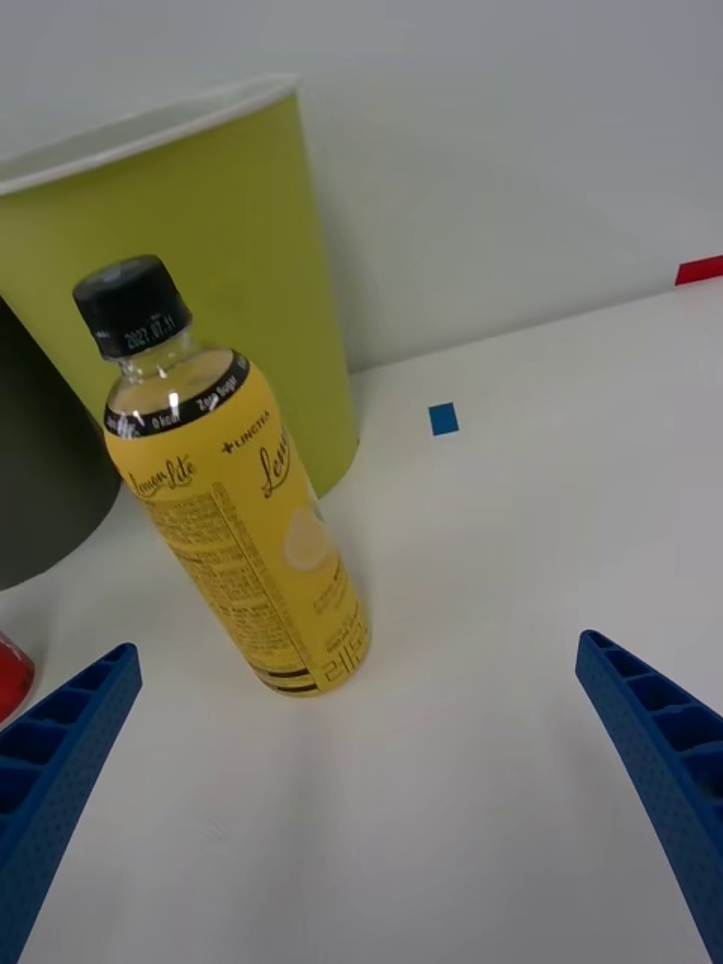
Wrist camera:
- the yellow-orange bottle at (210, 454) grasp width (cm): 5.8
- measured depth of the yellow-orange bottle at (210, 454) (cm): 19.4
